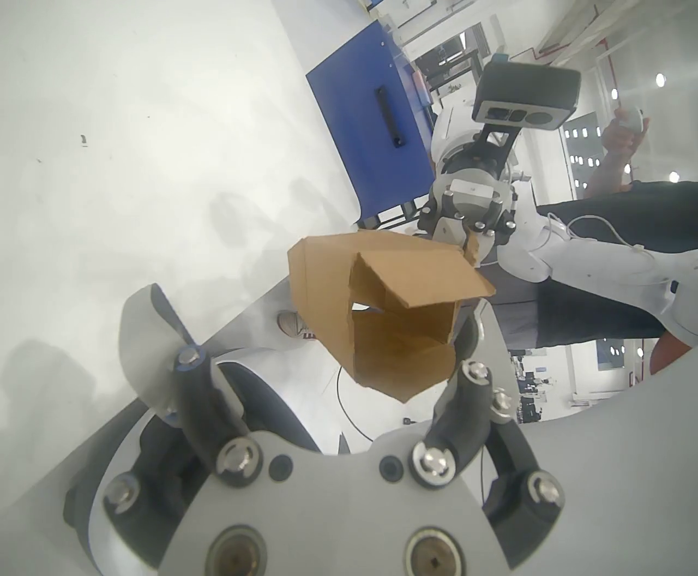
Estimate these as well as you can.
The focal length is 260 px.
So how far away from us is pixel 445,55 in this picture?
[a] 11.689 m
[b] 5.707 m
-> b
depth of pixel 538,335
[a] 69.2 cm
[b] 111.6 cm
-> a
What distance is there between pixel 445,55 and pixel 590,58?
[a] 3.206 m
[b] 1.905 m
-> a
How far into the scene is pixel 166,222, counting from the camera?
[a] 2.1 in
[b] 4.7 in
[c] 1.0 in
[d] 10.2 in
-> d
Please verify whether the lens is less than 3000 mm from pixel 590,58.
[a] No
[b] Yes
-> a
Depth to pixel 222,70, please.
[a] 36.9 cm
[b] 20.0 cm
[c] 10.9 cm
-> a
